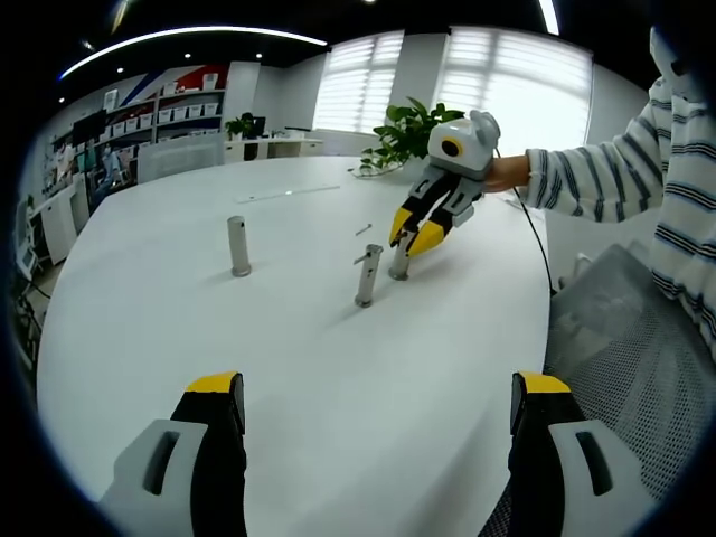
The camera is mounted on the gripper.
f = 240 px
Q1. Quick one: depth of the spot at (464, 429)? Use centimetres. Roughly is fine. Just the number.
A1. 14

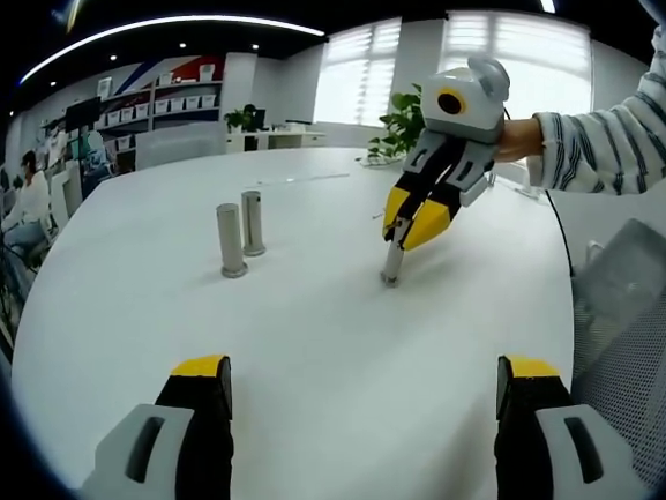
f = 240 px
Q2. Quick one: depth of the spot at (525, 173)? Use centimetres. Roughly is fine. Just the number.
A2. 110

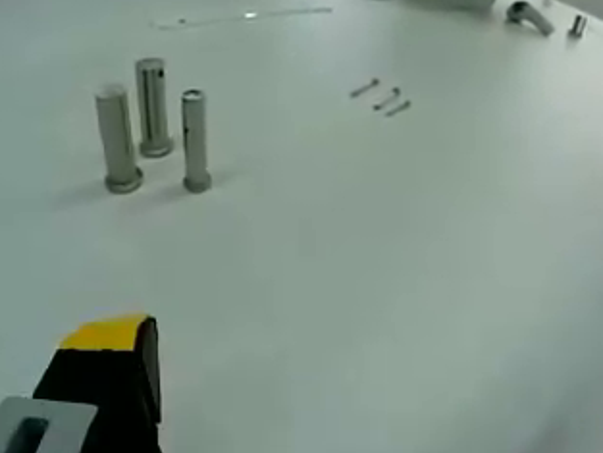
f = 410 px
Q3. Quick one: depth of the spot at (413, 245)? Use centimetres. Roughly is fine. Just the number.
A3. 24

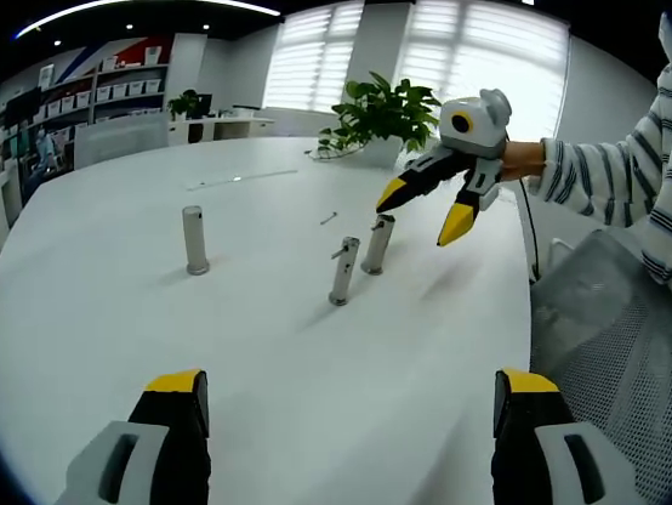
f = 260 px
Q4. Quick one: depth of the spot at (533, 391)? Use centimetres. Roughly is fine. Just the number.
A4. 7

